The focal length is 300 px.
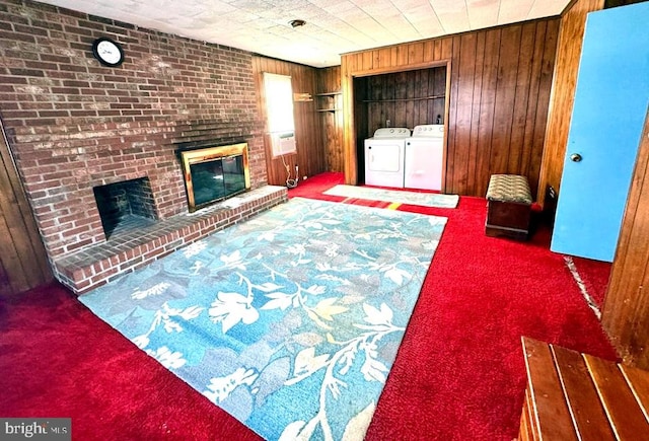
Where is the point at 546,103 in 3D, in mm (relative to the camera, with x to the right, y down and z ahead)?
(2903, -1528, 3941)

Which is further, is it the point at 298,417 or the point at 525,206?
the point at 525,206

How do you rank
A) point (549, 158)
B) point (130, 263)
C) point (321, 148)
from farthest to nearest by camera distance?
point (321, 148)
point (549, 158)
point (130, 263)

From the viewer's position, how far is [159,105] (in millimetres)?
3375

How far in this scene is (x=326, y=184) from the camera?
5895 mm

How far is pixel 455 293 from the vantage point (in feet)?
7.23

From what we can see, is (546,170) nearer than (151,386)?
No

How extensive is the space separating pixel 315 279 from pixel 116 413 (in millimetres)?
1450

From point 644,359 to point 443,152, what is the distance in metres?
3.66

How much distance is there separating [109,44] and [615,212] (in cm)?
468

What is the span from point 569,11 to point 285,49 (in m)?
3.49

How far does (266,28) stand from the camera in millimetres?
3484

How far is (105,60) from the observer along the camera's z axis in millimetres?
2859

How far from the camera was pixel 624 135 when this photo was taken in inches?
86.8

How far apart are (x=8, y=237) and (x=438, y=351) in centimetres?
334

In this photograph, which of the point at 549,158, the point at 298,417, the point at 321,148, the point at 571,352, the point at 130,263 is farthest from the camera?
the point at 321,148

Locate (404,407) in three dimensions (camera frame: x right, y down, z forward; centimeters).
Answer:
(37, 86, 138)

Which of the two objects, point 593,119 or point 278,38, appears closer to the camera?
point 593,119

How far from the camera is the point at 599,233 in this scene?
247cm

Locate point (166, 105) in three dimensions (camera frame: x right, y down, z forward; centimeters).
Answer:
(-181, -131, 345)

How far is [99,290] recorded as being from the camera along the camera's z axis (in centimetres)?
248

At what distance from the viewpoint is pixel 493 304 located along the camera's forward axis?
6.78ft

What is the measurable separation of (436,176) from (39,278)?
5069mm
